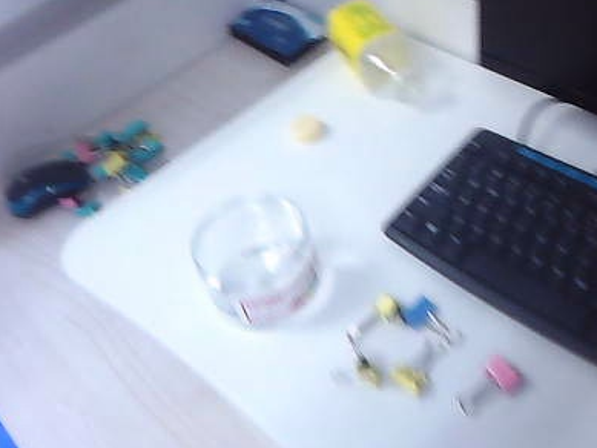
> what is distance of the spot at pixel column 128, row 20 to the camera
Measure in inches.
Looks like 35.5 in.
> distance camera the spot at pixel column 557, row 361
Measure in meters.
About 0.509 m from the camera.
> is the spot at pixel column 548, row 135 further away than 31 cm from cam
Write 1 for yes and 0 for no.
1
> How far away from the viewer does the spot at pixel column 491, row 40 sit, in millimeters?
That's 607 mm.
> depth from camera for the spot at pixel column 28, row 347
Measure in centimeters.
Its depth is about 69.8 cm.
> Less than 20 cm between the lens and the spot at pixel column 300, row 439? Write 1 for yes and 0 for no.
0
